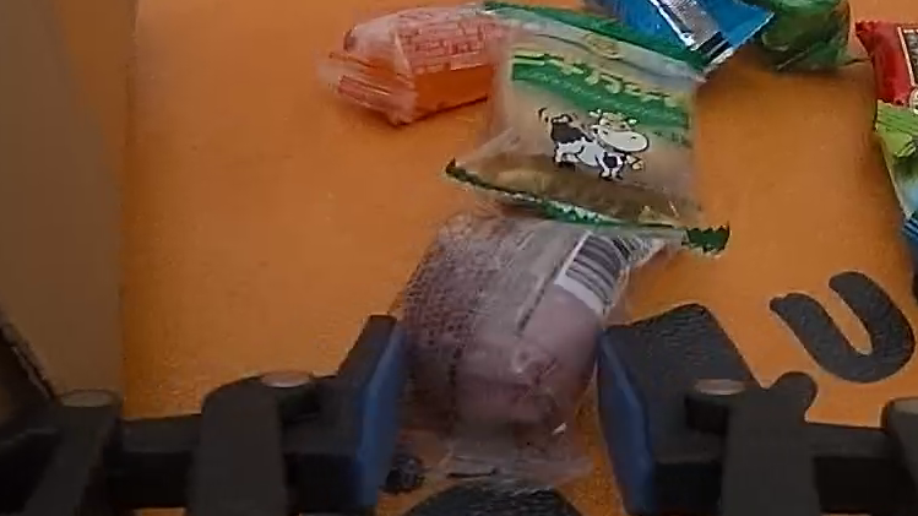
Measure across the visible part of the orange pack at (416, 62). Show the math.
Physical size ≈ 2.9 cm
Opposite edges: (402, 10), (432, 117)
Apparent size = √((432 − 402)² + (117 − 10)²) = 111 px
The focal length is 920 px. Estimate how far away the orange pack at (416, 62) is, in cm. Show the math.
Depth = focal length × physical size / apparent size = 920 × 2.9 / 111 = 24.0 cm
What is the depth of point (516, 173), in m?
0.190
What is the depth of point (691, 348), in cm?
18.0
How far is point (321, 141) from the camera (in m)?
0.232
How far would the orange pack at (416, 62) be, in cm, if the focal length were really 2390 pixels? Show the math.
Depth = focal length × physical size / apparent size = 2390 × 2.9 / 111 = 62.4 cm
